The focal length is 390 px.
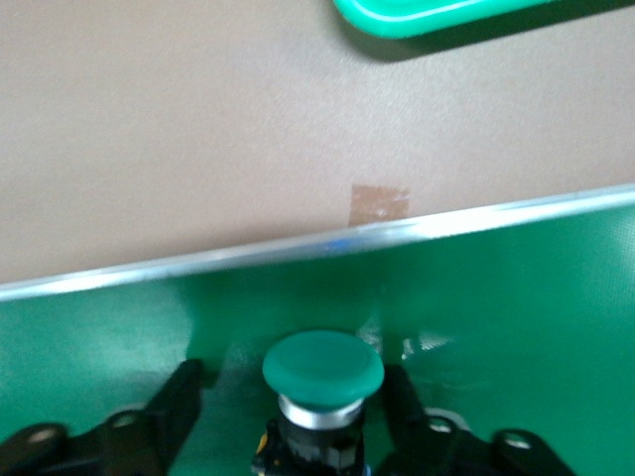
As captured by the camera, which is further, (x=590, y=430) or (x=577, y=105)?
(x=577, y=105)

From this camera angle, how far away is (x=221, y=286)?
0.132 meters

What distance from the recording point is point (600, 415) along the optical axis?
137 mm

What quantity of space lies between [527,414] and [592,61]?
0.533ft

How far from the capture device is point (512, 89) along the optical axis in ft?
0.604

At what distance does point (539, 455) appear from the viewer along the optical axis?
0.095 m

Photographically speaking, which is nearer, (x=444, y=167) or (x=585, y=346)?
(x=585, y=346)

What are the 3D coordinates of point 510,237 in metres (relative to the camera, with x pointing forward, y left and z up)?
(0.125, -0.062, 0.001)

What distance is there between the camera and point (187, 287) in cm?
13.2

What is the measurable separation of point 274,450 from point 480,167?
0.514 ft

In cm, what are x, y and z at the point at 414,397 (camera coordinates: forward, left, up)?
(12.6, -3.1, -5.2)

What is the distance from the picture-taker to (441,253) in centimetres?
12.6

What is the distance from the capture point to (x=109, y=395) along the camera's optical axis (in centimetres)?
14.4

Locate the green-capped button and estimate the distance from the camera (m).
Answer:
(321, 372), 0.118 m

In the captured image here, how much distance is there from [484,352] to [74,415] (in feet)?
0.511

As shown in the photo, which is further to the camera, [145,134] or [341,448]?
[145,134]

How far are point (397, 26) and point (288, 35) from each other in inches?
2.23

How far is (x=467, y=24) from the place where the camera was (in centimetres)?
18.1
